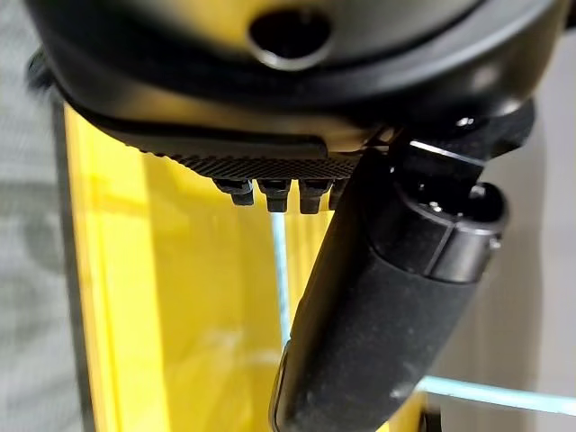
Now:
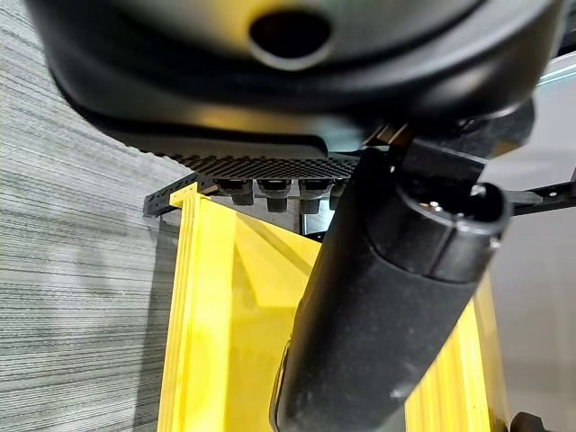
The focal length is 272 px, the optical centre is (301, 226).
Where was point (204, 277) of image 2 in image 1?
[96, 151]
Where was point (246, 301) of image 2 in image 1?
[157, 181]
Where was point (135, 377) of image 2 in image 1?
[59, 272]
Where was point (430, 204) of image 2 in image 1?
on the gripper
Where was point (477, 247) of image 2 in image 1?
on the gripper
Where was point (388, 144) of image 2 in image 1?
on the gripper
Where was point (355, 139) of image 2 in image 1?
on the gripper
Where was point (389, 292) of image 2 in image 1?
on the gripper
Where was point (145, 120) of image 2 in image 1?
on the gripper
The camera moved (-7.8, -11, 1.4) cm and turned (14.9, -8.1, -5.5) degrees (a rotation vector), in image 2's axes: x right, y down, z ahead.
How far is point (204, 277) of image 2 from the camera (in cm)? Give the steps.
Same point in image 1: (96, 151)
Lens distortion: small
With the camera's turn undone = (96, 151) rotated by (-14.9, 8.1, 5.5) degrees = (161, 212)
Disparity in y = 212 - 277 = -65 px
Pixels from centre = 212 - 226 = -14 px
Depth = (focal length · move down - pixels from centre · move ahead) / disparity = (272 · (-11) - (-14) · 1.4) / (-65) = (-2992 - (-19.6)) / (-65) = -2972.4 / (-65) = 45.7 cm
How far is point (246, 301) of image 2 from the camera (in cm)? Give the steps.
Same point in image 1: (157, 181)
Lens distortion: small
With the camera's turn undone = (157, 181) rotated by (-14.9, 8.1, 5.5) degrees = (206, 242)
Disparity in y = 242 - 301 = -59 px
Pixels from centre = 242 - 226 = 16 px
Depth = (focal length · move down - pixels from centre · move ahead) / disparity = (272 · (-11) - 16 · 1.4) / (-59) = (-2992 - 22.4) / (-59) = -3014.4 / (-59) = 51.1 cm
